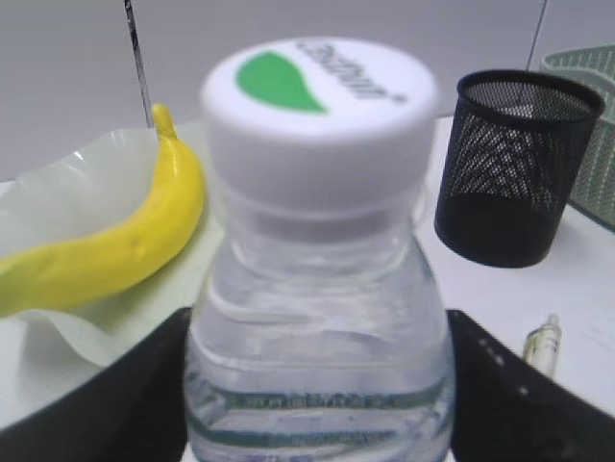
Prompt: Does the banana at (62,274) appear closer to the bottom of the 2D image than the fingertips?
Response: No.

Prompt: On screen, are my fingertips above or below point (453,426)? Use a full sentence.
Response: The fingertips appear above point (453,426) in the picture.

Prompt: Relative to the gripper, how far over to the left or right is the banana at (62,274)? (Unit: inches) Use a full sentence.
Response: The left-right offset of the banana at (62,274) with respect to the end effector is 4.6in left.

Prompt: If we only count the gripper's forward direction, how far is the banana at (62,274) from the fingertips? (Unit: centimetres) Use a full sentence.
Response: Looking down the gripper's axis, the fingertips are behind the banana at (62,274) by 9.3cm.

